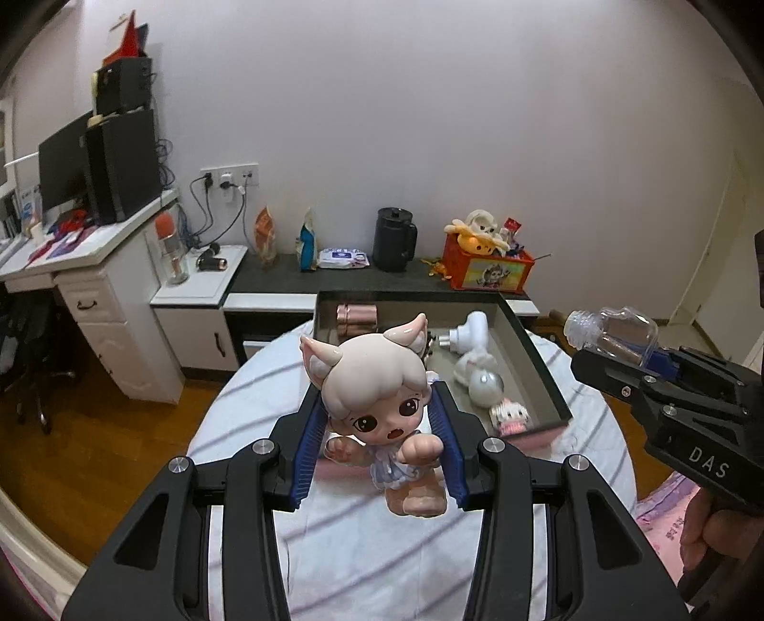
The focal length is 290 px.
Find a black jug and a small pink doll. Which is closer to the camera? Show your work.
Black jug: at (393, 238), depth ~ 104.6 cm
Small pink doll: at (511, 415), depth ~ 29.3 cm
Comparison: 29.3 < 104.6
Closer: small pink doll
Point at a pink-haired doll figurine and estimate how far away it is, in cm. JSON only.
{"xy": [376, 401], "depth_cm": 9.4}
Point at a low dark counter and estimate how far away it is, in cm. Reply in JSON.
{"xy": [286, 282], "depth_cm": 102.6}
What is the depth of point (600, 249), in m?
1.290
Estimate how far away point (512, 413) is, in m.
0.295
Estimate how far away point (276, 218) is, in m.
1.094
